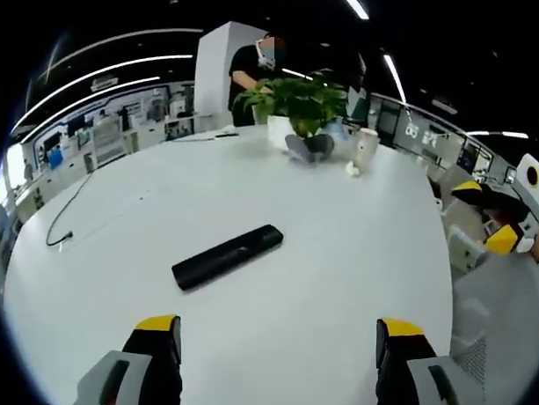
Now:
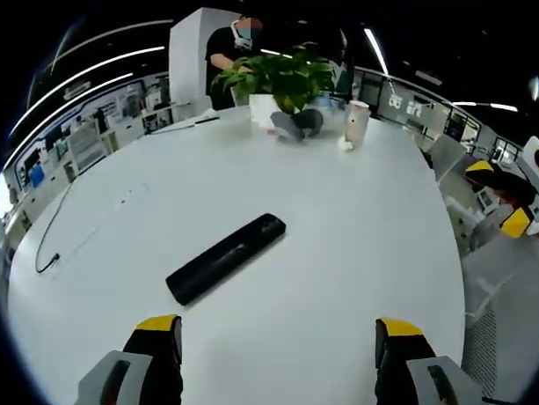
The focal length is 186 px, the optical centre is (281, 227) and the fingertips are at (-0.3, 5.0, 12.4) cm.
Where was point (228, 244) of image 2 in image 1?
[231, 245]
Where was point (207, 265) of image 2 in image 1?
[211, 260]
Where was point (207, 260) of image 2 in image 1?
[211, 255]
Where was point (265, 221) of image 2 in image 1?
[266, 230]
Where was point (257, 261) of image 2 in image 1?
[255, 263]
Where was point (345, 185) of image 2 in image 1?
[346, 206]
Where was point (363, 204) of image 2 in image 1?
[360, 224]
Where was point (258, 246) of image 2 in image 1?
[258, 250]
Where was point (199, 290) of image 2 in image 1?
[200, 280]
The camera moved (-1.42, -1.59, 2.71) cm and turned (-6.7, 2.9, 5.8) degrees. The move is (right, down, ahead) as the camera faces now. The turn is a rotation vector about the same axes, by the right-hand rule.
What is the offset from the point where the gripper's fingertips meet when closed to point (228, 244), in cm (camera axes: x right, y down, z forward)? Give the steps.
Same point in image 1: (231, 245)
Lens distortion: small
Corrected for the turn = (231, 245) rotated by (6.7, -2.9, -5.8) degrees = (222, 229)
Disparity in y = 229 - 244 = -15 px
Pixels from centre = 229 - 227 = 2 px
Depth = (focal length × move down - pixels from centre × move ahead) / disparity = (186 × (-1.59) - 2 × 2.71) / (-15) = (-295.74 - 5.42) / (-15) = -301.16 / (-15) = 20.1 cm
Right of the camera ≈ -5.9 cm
Down from the camera ≈ 1.9 cm
From the fingertips = (right, down, depth) - fingertips = (-5.9, 1.9, 20.1) - (-0.3, 5.0, 12.4) = (-5.6, -3.1, 7.7) cm
Between the fingers? no
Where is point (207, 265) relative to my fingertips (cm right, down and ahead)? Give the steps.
Same point in image 1: (211, 260)
Lens distortion: small
Corrected for the turn = (211, 260) rotated by (6.7, -2.9, -5.8) degrees = (204, 246)
Disparity in y = 246 - 265 = -19 px
Pixels from centre = 246 - 227 = 19 px
Depth = (focal length × move down - pixels from centre × move ahead) / disparity = (186 × (-1.59) - 19 × 2.71) / (-19) = (-295.74 - 51.49) / (-19) = -347.23 / (-19) = 18.3 cm
Right of the camera ≈ -7.8 cm
Down from the camera ≈ 4.0 cm
From the fingertips = (right, down, depth) - fingertips = (-7.8, 4.0, 18.3) - (-0.3, 5.0, 12.4) = (-7.5, -1.0, 5.9) cm
Between the fingers? no
